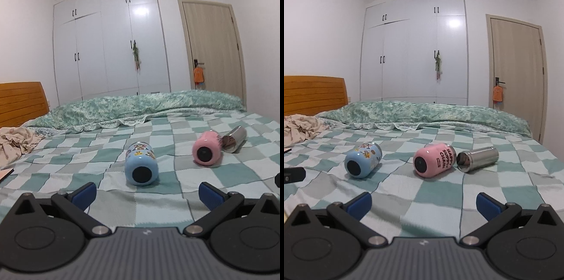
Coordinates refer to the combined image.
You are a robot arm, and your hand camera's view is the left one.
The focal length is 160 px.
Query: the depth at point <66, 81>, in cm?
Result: 219.9
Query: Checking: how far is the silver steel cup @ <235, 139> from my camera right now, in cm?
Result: 45.9
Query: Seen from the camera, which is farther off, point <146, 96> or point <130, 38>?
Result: point <130, 38>
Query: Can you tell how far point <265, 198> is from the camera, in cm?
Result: 7.3
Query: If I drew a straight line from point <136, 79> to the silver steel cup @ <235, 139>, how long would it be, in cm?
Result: 190.7
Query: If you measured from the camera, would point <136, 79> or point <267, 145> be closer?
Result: point <267, 145>
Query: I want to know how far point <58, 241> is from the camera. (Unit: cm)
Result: 4.8
